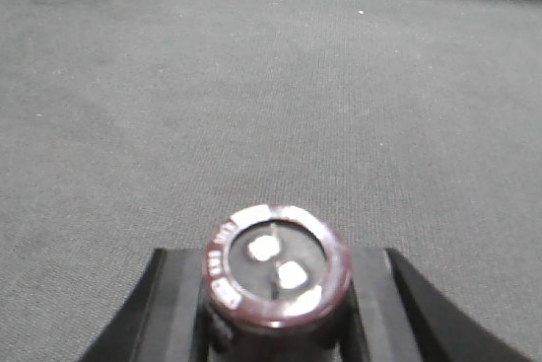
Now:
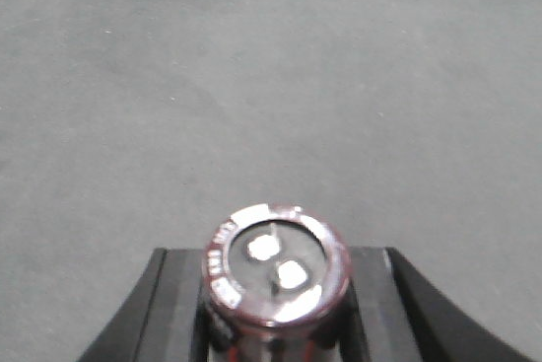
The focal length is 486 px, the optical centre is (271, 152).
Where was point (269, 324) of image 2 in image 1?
moved
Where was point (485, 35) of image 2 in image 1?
[504, 58]
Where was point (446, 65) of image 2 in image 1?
[463, 87]
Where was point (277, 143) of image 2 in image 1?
[209, 179]
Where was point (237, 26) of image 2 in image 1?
[163, 37]
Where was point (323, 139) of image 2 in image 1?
[289, 175]
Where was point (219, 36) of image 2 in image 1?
[135, 46]
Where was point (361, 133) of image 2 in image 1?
[351, 167]
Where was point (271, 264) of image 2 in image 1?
moved
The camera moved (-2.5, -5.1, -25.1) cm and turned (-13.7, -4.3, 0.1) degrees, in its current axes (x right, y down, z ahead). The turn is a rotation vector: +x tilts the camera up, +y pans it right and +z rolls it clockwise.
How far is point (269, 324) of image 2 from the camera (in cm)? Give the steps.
In image 1: it moved, so can't triangulate
Depth by eye: about 9.3 cm
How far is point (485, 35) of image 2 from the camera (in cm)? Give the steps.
In image 1: (504, 58)
Lens distortion: small
Without the rotation = (504, 58) rotated by (13.7, 4.3, -0.1) degrees = (572, -79)
Parallax in y = -79 - 35 = -114 px
Pixels from centre = -79 - 152 = -231 px
Depth = (focal length * move down - pixels from centre * move ahead) / parallax = (486 * (-5.1) - (-231) * (-25.1)) / (-114) = (-2478.6 - 5798.1) / (-114) = -8276.7 / (-114) = 72.6 cm
